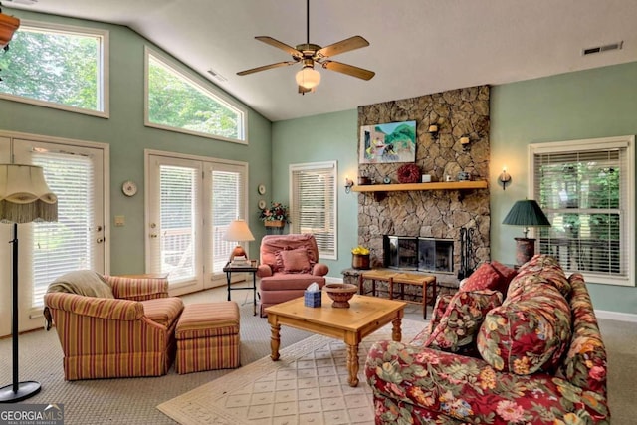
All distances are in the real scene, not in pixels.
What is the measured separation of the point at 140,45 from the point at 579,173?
20.1 feet

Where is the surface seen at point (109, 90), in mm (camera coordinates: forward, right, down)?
(4965, -2734, -1605)

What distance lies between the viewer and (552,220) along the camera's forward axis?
16.3 ft

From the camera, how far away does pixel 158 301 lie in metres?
3.55

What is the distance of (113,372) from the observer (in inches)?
117

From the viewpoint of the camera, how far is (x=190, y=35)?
514cm

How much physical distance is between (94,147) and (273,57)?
2619 millimetres

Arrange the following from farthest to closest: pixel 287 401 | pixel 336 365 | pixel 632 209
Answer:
pixel 632 209
pixel 336 365
pixel 287 401

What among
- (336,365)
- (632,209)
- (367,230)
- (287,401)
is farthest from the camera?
(367,230)

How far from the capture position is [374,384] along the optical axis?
76.0 inches

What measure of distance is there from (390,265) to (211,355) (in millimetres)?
3737

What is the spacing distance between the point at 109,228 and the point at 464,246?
4900 millimetres

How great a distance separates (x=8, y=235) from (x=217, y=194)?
292cm

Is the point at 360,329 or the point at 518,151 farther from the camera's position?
the point at 518,151

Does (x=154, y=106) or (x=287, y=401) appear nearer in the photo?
(x=287, y=401)

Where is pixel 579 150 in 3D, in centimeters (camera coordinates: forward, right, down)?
(475, 328, -77)

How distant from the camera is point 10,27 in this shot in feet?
6.99

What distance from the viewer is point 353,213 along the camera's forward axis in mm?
6613

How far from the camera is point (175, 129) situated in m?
5.76

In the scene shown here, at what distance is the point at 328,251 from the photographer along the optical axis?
6.90 metres

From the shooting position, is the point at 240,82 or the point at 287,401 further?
the point at 240,82

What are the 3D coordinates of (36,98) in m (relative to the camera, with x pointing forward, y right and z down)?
(4.32, -3.22, -1.30)

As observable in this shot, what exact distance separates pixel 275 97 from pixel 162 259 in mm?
3225
